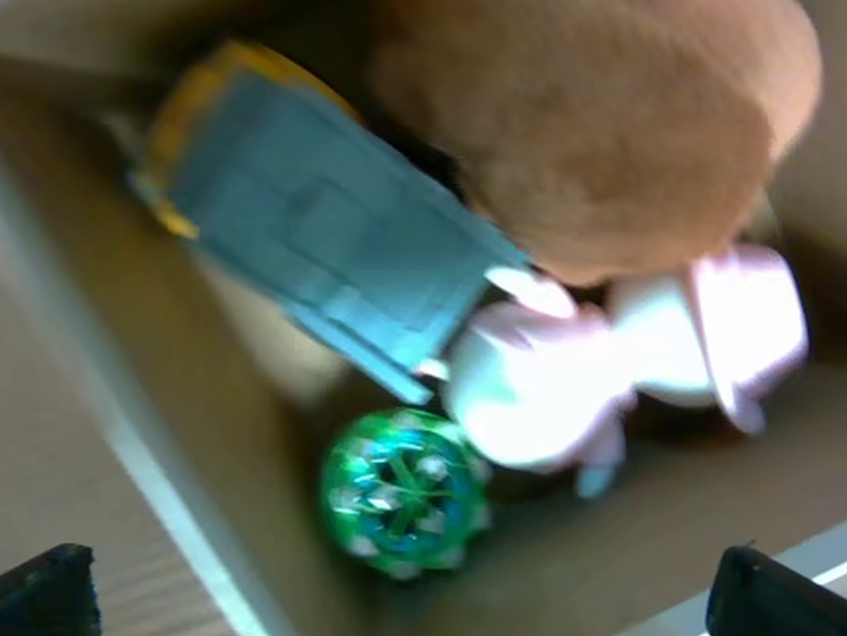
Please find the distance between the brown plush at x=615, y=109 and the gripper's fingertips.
10.0 centimeters.

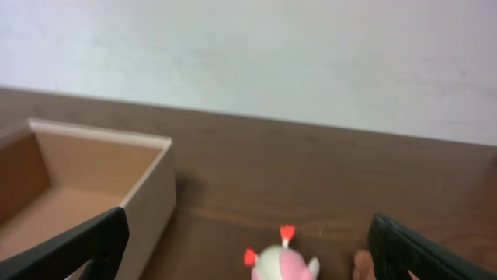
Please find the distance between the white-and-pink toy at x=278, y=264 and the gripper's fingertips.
15.8 centimeters.

